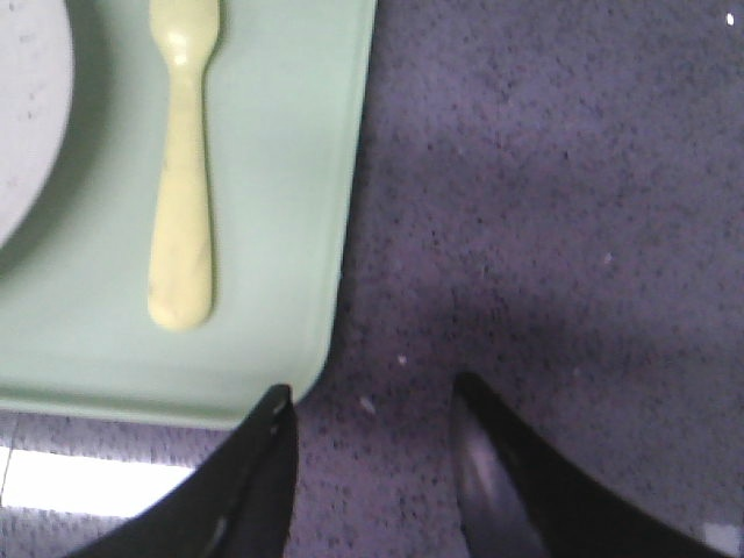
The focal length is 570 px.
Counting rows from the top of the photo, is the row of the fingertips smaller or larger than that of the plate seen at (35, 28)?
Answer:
larger
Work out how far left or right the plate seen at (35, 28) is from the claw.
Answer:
left by 12.7 cm
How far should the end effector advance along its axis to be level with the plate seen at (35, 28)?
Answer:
13.2 cm
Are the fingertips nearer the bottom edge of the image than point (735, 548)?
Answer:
no
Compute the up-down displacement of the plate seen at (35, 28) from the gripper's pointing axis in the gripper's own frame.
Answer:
up by 7.8 cm
